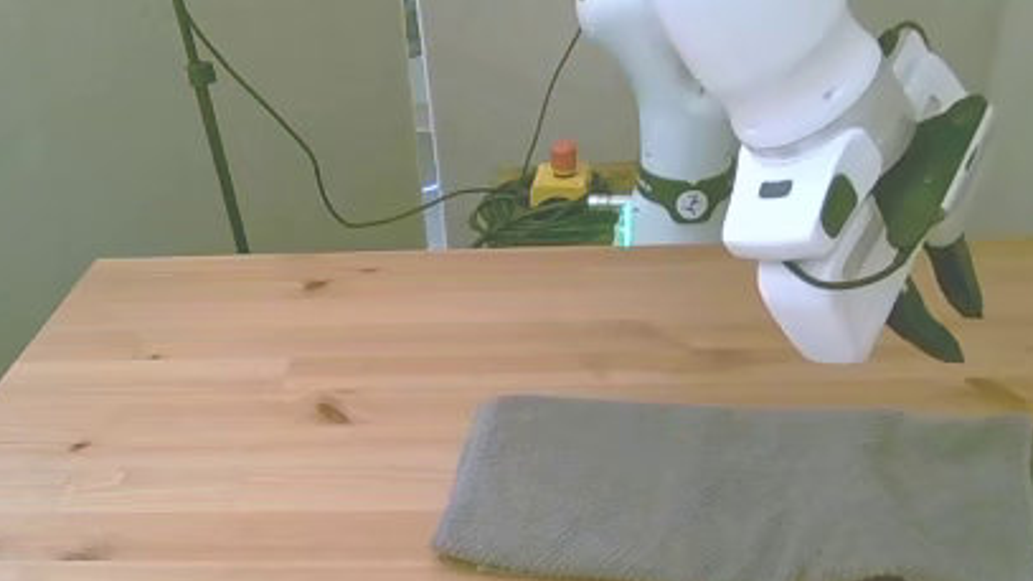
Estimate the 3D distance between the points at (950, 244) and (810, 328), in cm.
13.8
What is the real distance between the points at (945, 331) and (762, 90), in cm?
22.0
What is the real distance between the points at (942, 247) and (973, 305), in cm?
5.8
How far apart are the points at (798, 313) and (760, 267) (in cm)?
3.3
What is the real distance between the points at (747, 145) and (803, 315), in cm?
9.8
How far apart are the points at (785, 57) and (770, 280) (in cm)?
12.2
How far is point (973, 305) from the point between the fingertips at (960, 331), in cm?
1.8
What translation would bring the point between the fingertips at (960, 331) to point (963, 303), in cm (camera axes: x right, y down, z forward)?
0.2, -1.8, 0.2
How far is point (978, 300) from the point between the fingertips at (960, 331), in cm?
2.3
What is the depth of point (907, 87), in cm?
57.9
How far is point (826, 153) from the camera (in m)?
0.52
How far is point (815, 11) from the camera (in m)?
0.49
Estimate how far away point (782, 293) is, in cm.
54.7
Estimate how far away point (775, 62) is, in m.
0.49
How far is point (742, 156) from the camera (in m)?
0.57
